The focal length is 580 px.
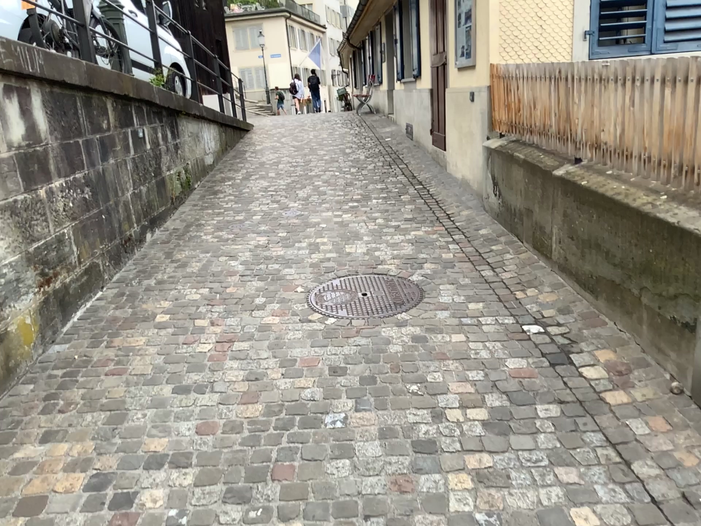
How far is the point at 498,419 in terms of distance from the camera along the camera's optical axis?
7.84 ft

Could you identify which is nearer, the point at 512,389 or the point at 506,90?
the point at 512,389

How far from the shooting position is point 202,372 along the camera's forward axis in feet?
9.47

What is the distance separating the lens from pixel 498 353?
2.92 metres

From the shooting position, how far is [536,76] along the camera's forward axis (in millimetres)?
3941

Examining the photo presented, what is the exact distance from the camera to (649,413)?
2.36 metres

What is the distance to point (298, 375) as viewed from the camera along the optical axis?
2820 millimetres

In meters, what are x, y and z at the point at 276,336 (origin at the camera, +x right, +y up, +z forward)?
(-0.38, -0.41, 3.24)

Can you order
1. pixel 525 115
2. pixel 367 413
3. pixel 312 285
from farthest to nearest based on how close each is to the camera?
pixel 525 115, pixel 312 285, pixel 367 413

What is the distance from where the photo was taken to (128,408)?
260 centimetres

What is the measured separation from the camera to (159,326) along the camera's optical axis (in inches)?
136

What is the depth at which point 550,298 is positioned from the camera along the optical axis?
137 inches

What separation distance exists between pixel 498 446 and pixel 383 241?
2720mm

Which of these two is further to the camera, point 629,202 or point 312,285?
point 312,285

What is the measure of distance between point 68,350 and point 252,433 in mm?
1423

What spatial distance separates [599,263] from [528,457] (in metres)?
1.41

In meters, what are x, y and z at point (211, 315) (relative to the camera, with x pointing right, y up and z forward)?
(-0.82, -0.32, 3.57)

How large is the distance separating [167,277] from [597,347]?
116 inches

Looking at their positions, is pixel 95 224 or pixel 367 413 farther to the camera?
pixel 95 224

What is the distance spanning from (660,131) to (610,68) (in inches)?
21.6

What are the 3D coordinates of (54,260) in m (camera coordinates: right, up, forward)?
(-1.61, 0.02, 3.22)

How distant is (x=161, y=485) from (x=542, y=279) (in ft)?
8.71

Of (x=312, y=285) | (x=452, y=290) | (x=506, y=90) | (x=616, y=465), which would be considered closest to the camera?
(x=616, y=465)
